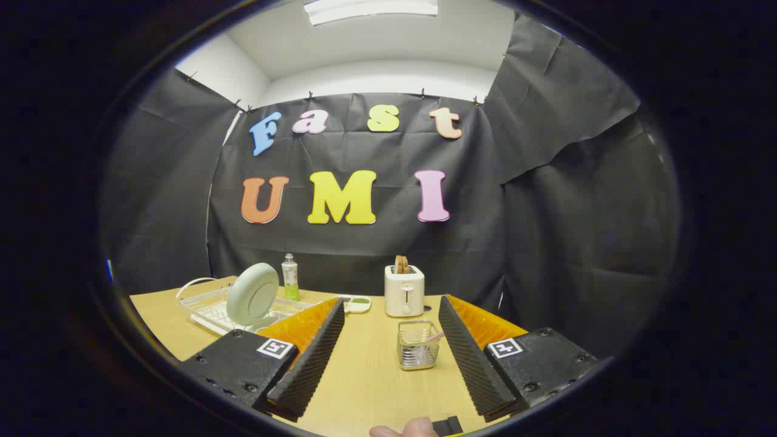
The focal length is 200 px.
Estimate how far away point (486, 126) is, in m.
0.961
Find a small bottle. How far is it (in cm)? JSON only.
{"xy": [289, 266], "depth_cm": 63.1}
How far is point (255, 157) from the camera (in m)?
0.902
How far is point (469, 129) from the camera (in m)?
0.962
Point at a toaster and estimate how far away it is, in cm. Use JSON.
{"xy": [403, 286], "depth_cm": 56.4}
